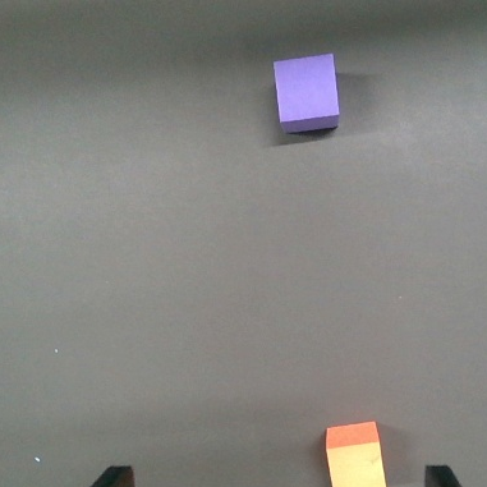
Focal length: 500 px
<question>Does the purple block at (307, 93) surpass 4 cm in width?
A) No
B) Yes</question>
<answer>B</answer>
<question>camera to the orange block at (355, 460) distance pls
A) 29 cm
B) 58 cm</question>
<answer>B</answer>
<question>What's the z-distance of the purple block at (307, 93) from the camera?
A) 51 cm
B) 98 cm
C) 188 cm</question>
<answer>A</answer>
